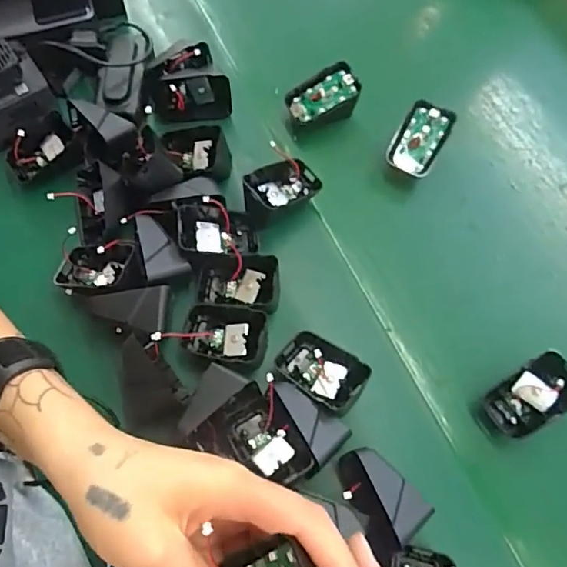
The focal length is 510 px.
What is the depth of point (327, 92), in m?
0.48
